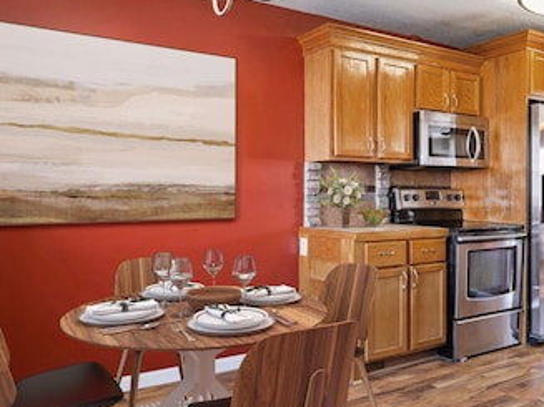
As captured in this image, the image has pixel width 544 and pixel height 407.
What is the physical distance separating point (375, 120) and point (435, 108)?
2.12 ft

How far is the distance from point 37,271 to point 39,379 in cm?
105

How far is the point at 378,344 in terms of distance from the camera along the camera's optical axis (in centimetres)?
351

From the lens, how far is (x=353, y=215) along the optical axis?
162 inches

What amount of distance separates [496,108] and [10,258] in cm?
376

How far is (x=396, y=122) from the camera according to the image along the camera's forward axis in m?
3.98

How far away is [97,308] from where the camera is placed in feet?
6.77

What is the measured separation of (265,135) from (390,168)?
1.18 m

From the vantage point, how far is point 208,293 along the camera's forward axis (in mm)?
2259

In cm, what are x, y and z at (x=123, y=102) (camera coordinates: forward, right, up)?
(321, -88, 61)

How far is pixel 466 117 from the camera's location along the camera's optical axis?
4.30m

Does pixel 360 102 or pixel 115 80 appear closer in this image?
pixel 115 80

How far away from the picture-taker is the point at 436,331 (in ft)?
12.3

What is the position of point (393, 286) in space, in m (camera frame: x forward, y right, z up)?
(3.57, 0.82, -0.56)

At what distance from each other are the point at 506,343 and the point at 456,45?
8.67 ft

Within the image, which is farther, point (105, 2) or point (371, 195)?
point (371, 195)

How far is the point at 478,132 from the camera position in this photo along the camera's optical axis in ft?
14.3

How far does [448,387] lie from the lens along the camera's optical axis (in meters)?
3.27

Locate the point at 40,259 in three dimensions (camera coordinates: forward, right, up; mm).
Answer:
(3032, -1285, -312)

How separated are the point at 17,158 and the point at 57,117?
312 millimetres
